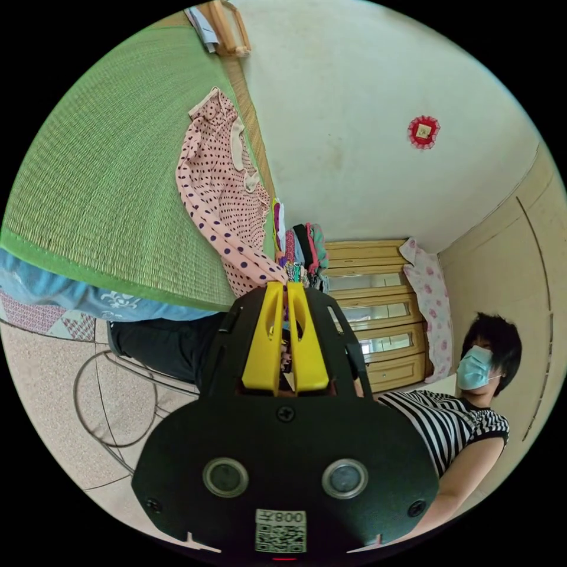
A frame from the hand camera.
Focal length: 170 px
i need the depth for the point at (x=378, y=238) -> 188.0 cm.
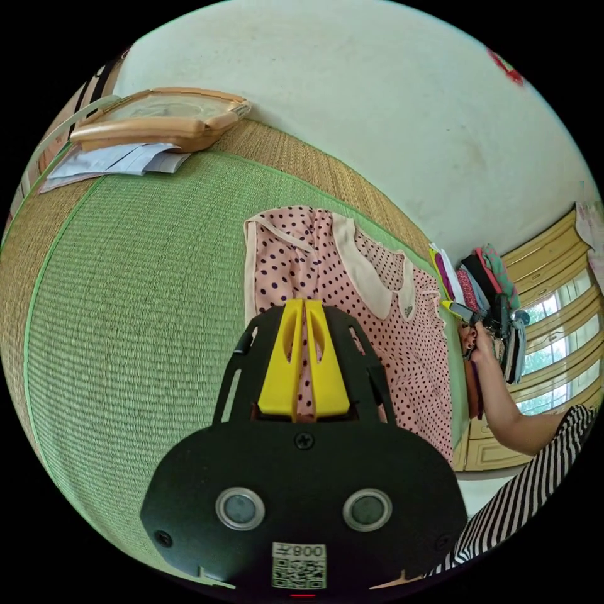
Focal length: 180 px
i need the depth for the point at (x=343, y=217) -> 30.3 cm.
